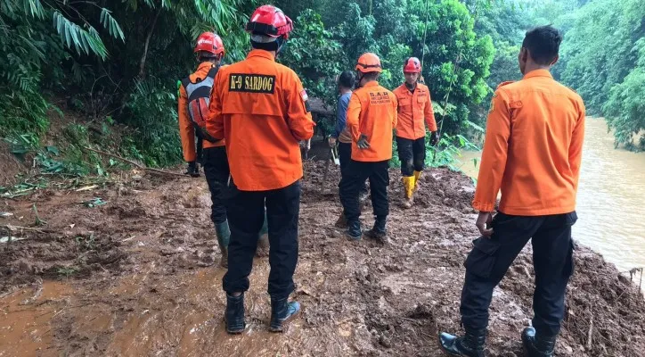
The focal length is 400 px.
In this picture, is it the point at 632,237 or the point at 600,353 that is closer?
the point at 600,353

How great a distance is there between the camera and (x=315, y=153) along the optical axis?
11.2 metres

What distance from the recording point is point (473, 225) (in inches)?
192

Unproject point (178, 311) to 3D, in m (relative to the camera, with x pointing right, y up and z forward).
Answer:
(-0.98, -0.90, 2.76)

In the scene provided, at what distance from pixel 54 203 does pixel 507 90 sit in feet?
16.1

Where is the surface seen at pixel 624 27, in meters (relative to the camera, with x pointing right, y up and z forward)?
(16.51, 8.24, 22.09)

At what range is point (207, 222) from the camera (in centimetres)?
469

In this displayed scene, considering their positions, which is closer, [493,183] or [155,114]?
[493,183]

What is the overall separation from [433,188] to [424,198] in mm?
619

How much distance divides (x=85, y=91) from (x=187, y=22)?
223cm

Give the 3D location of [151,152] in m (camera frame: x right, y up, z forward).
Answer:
(-3.04, 0.47, 7.17)

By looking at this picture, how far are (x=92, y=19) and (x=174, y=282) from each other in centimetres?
529

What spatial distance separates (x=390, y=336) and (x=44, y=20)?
19.8 ft

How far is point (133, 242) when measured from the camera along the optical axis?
395 centimetres

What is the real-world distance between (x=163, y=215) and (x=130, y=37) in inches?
144

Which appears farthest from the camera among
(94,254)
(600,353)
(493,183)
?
(94,254)

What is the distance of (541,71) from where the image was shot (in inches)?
84.5

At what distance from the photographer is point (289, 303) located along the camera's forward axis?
278cm

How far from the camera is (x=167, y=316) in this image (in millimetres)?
2701

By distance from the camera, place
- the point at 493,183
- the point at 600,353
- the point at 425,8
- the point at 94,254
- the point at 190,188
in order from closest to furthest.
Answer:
the point at 493,183, the point at 600,353, the point at 94,254, the point at 190,188, the point at 425,8

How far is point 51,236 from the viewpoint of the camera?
12.7 feet

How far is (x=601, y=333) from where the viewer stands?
281 centimetres

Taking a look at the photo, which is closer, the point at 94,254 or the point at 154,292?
the point at 154,292
